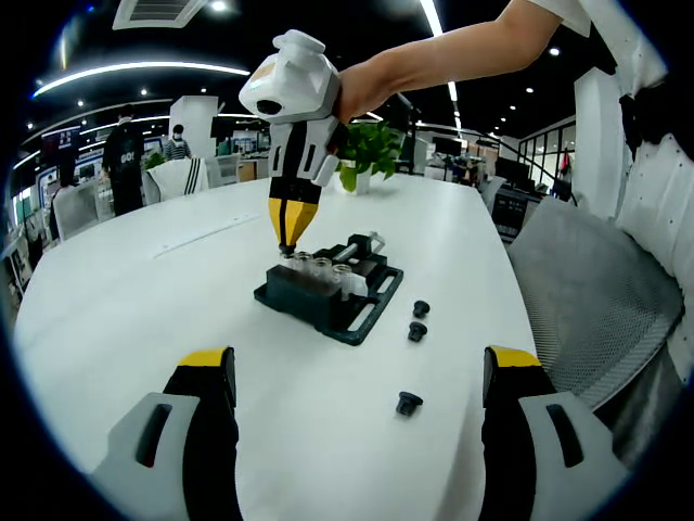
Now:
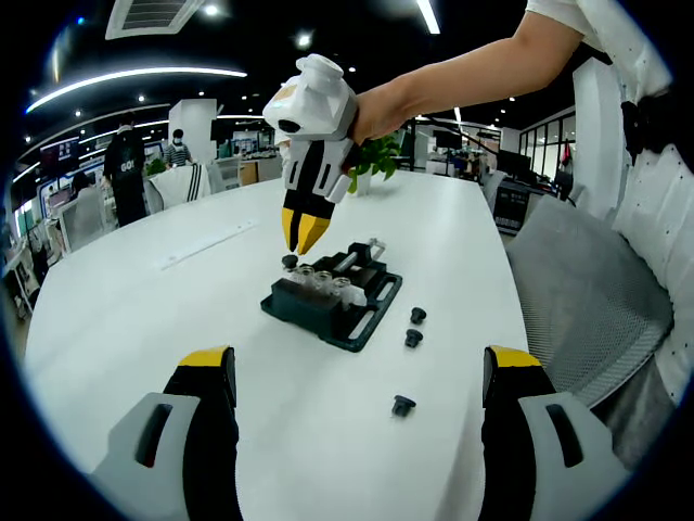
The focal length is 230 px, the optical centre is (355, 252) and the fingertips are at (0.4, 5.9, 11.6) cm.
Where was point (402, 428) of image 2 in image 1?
[407, 427]
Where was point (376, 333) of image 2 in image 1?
[377, 326]
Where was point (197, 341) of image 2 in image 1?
[190, 328]
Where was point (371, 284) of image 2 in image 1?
[371, 277]
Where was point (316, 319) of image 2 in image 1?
[313, 307]
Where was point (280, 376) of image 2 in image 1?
[274, 367]
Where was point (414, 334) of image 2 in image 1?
[418, 328]
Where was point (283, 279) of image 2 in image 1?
[279, 265]
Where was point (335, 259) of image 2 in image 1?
[334, 251]
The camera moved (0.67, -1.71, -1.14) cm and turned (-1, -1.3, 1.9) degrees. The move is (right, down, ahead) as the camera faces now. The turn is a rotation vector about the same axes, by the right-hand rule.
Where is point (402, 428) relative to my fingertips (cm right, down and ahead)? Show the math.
Same point in image 1: (407, 427)
Lens distortion: too large to triangulate
Depth by eye: about 13.5 cm
Right of the camera: about 3.6 cm
Down from the camera: about 13.5 cm
From the fingertips = (right, down, depth) - fingertips = (3.6, 13.5, 13.5) - (0.4, 5.9, 11.6) = (3.2, 7.6, 1.9) cm
Between the fingers? no
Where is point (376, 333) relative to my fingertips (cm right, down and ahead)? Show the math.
Same point in image 1: (377, 326)
Lens distortion: too large to triangulate
Depth by eye: about 23.4 cm
Right of the camera: about 2.3 cm
Down from the camera: about 8.7 cm
From the fingertips = (right, down, depth) - fingertips = (2.3, 8.7, 23.4) - (0.4, 5.9, 11.6) = (1.9, 2.8, 11.8) cm
Between the fingers? no
